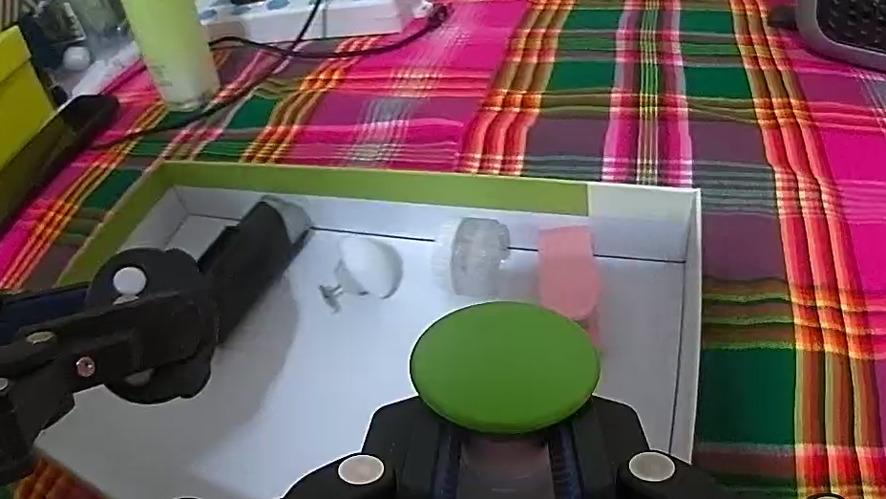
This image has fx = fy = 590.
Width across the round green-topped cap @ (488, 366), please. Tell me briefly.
Maybe 3.2 centimetres.

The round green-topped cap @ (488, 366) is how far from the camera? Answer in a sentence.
I'd say 9.8 centimetres.

